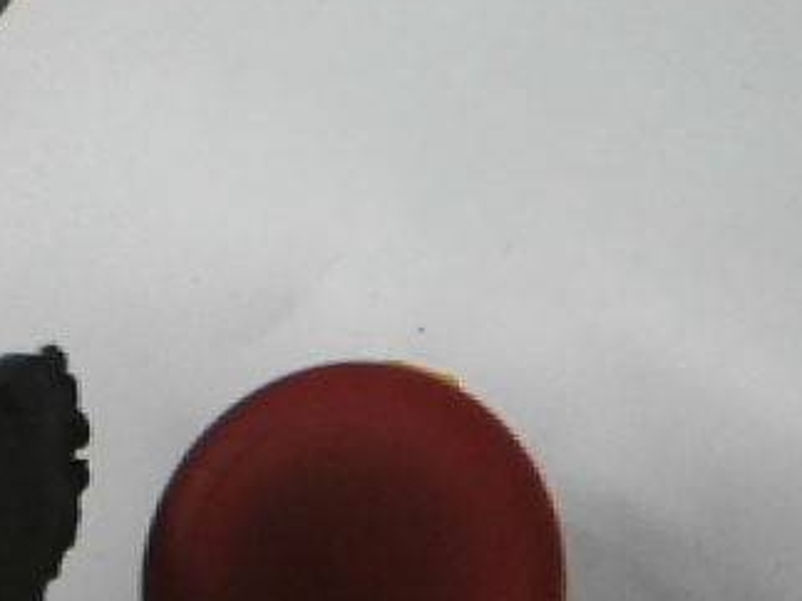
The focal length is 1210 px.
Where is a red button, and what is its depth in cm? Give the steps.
Pixel: (358, 579)
Opposite edges: (145, 583), (562, 583)
Size in the image = 562 − 145 = 417 px
True size ≈ 3.8 cm
Depth = focal length × true size ÷ size in the image = 1210 × 3.8 ÷ 417 = 11.0 cm
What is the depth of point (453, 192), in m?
0.201
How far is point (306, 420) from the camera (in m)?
0.115
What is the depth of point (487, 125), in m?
0.205
